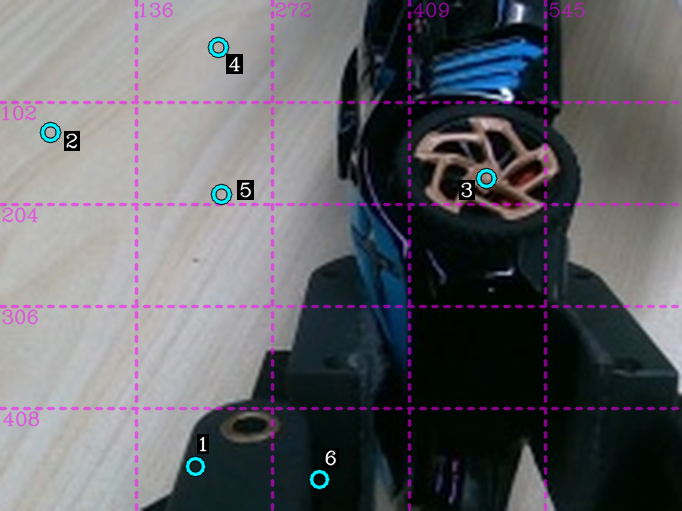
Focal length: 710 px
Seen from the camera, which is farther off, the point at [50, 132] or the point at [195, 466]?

point at [50, 132]

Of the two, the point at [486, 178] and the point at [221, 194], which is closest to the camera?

point at [486, 178]

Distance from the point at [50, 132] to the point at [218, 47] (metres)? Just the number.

0.051

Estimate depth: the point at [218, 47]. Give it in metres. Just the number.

0.204

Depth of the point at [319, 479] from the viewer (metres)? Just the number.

0.075

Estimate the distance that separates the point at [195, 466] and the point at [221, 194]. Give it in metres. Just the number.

0.112

